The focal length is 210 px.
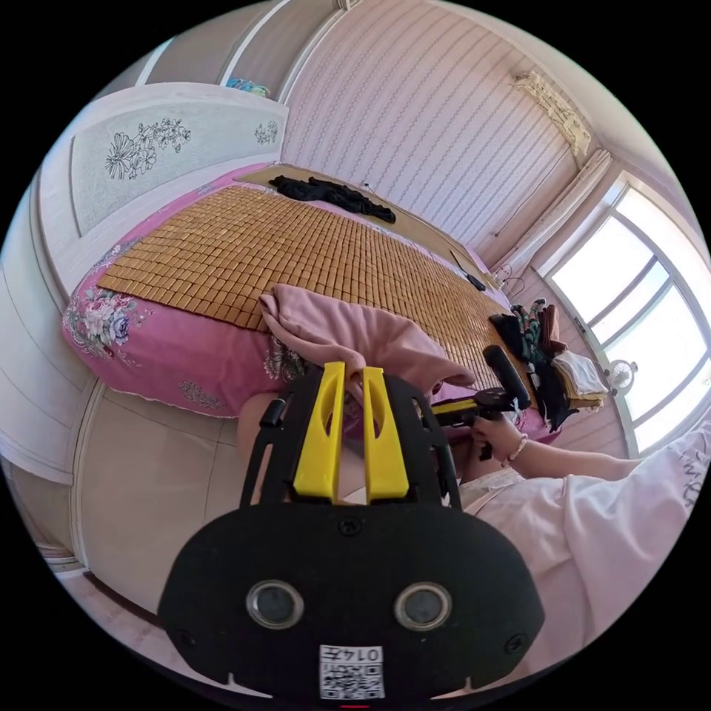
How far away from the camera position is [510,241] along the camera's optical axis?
1.64 metres

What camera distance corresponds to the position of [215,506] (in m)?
0.47

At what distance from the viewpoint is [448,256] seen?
119.6 centimetres

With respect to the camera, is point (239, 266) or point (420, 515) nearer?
point (420, 515)

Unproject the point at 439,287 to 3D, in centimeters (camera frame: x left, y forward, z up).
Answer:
(-33.8, 80.4, 31.7)

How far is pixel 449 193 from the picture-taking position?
1367 mm

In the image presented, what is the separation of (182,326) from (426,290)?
0.74 m

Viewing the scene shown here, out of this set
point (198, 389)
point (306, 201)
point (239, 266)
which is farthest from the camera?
point (306, 201)

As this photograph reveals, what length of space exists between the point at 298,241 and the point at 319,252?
0.08 m

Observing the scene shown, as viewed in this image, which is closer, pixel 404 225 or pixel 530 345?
pixel 530 345

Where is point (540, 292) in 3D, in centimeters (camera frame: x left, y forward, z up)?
(-178.1, 150.7, 69.0)

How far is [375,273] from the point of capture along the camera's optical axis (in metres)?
0.63

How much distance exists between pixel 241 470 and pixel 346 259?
0.76 metres

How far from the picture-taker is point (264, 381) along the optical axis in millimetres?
324

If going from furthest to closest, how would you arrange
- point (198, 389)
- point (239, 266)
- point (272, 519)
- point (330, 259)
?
point (330, 259), point (239, 266), point (198, 389), point (272, 519)

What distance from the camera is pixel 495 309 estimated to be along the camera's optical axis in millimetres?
1072

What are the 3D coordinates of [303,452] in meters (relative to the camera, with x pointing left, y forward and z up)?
(0.021, 0.071, -0.033)

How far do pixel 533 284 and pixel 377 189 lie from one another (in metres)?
1.75

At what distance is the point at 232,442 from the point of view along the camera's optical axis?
0.60 meters

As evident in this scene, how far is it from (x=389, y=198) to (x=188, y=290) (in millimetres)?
1804

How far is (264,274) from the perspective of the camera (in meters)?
0.42

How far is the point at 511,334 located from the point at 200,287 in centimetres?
115.8
